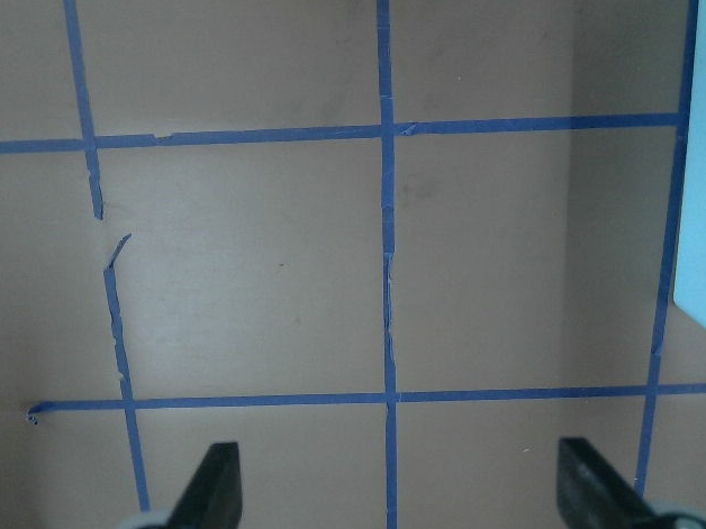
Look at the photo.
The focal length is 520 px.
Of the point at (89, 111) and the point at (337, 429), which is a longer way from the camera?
Looks like the point at (337, 429).

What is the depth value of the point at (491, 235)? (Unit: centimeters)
It's about 44.7 cm away.

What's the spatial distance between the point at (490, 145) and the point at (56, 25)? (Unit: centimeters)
I get 35.9 cm.

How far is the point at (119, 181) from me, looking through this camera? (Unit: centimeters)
About 44.3 cm from the camera.

